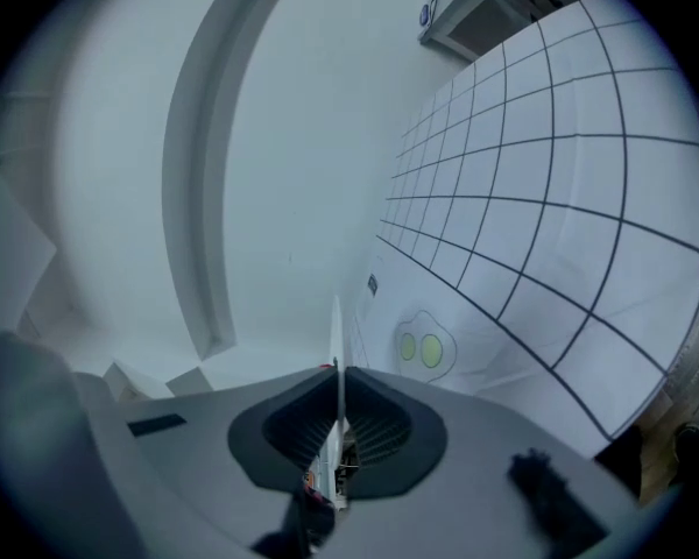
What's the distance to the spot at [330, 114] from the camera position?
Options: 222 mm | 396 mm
396 mm
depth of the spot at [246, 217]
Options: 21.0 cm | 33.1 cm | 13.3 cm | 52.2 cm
52.2 cm
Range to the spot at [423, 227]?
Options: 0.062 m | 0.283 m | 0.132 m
0.283 m
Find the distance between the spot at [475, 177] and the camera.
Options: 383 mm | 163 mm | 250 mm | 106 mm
163 mm
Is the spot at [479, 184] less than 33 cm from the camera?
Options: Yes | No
Yes
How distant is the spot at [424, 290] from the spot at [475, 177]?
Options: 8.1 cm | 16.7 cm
16.7 cm
